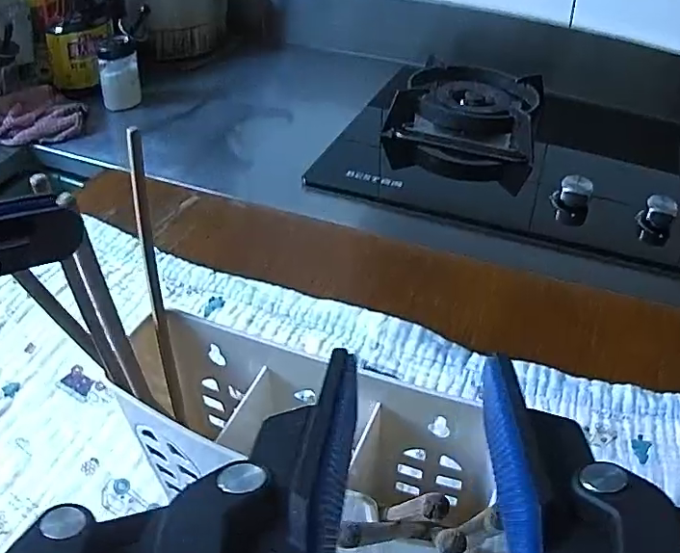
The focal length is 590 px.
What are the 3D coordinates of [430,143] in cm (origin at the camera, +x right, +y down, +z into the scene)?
(11.8, -17.6, 76.4)

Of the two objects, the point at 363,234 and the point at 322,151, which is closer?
the point at 363,234

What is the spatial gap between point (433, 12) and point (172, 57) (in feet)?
1.550

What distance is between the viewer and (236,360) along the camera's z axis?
0.311 meters

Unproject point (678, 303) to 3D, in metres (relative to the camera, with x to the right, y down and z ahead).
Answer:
(0.348, 0.035, 0.544)

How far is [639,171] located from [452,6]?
433mm

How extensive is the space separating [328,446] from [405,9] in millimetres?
1002

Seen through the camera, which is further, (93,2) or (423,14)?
(423,14)

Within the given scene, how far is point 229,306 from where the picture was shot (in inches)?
20.29

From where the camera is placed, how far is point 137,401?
0.263 m

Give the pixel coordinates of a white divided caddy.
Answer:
[262,404]

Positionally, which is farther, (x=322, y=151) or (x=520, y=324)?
(x=322, y=151)

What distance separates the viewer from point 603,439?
0.401 m

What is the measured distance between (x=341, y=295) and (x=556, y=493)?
0.454m

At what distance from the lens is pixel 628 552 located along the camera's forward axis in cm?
6.6

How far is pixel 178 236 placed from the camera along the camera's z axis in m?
0.599

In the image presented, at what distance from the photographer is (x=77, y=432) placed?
0.408 m

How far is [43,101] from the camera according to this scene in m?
0.821
